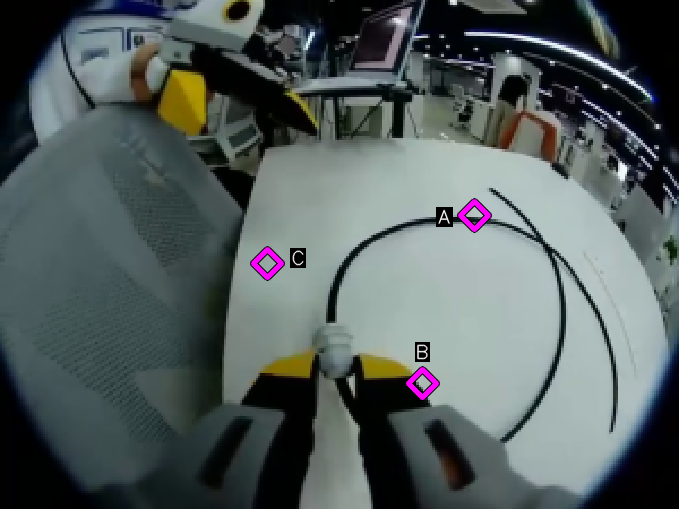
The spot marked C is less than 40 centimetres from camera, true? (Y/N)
Y
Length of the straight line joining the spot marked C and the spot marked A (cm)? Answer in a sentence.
In the real scene, the spot marked C and the spot marked A are separated by 28.9 centimetres, point to point.
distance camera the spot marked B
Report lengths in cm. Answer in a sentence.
The image puts the spot marked B at a depth of 14.3 centimetres.
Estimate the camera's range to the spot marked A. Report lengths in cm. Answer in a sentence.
In this image, the depth of the spot marked A is roughly 28.3 centimetres.
